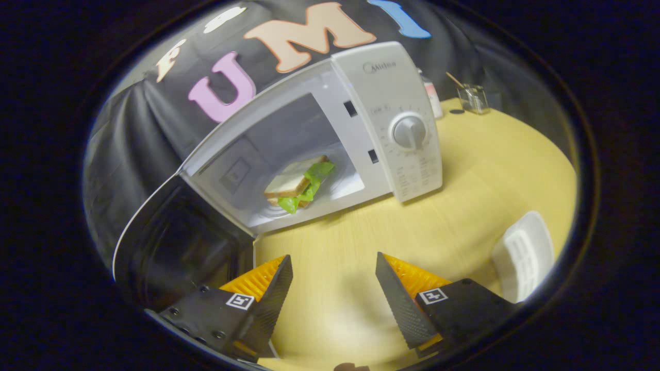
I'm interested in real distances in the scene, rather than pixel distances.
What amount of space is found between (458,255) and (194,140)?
0.76 m

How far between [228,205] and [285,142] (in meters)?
0.28

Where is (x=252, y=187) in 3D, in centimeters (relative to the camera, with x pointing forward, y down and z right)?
(38.2, -0.6, -19.6)

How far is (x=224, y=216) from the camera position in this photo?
271mm

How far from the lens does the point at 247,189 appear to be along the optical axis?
1.182 feet

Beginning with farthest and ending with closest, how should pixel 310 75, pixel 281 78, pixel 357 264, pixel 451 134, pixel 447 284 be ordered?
pixel 281 78, pixel 451 134, pixel 357 264, pixel 310 75, pixel 447 284

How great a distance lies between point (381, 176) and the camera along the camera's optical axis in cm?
25.8

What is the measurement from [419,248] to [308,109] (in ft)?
1.54

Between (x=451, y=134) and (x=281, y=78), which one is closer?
(x=451, y=134)

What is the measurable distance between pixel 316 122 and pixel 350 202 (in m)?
0.31

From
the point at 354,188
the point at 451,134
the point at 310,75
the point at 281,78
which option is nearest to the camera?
the point at 310,75

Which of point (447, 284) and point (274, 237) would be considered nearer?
point (447, 284)

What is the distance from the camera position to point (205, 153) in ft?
0.68

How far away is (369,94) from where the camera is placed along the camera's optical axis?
0.470ft

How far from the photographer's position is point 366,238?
245 millimetres

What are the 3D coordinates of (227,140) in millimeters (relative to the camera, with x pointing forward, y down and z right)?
(197, -81, -152)

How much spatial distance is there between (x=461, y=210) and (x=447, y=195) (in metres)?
0.04

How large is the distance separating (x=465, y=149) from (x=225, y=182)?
0.54 meters

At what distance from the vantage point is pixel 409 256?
0.19 meters

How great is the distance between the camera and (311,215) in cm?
31.1

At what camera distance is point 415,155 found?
19.3cm

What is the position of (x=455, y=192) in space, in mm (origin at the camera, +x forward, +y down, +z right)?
(223, 7, 212)
